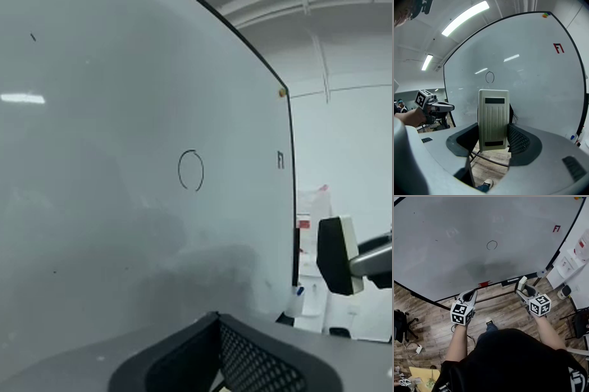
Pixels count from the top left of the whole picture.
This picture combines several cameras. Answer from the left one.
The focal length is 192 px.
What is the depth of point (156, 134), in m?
0.254
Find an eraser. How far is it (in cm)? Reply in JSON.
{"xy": [337, 257], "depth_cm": 23.9}
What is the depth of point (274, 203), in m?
0.576
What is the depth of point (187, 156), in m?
0.300
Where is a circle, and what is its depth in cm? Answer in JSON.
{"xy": [190, 168], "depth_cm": 30.5}
